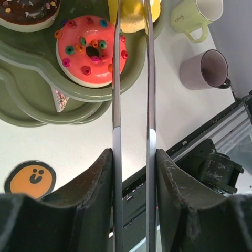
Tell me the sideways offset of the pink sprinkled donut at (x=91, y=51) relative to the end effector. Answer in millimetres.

left by 42 millimetres

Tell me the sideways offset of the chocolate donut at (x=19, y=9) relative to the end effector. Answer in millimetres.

left by 97 millimetres

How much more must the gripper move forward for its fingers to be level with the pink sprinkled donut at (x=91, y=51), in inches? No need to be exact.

about 4 inches

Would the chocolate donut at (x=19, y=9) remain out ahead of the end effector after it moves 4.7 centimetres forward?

yes

